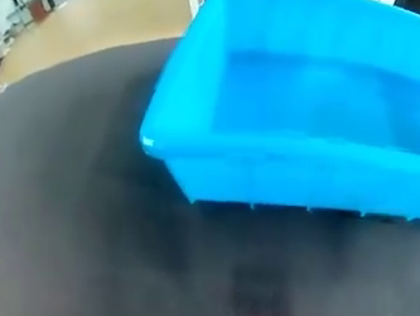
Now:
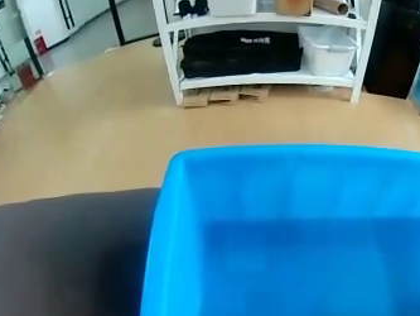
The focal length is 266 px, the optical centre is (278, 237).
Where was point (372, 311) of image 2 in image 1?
[375, 133]
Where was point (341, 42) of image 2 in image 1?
out of view
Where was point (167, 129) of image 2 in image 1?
hidden
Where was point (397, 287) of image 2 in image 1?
[398, 123]
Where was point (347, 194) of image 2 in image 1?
[355, 41]
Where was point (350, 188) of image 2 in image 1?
[358, 37]
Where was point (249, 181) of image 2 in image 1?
[276, 16]
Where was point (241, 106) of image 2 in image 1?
hidden
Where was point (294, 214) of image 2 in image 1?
[310, 54]
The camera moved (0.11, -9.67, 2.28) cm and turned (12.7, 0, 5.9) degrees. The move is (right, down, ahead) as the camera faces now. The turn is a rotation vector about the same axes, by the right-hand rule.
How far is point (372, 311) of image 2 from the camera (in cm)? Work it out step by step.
In image 1: (375, 133)
Lens distortion: too large to triangulate
Depth by eye ≈ 17.4 cm
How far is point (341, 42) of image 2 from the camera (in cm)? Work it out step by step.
In image 1: out of view, so can't triangulate
Depth by eye ≈ 121.3 cm
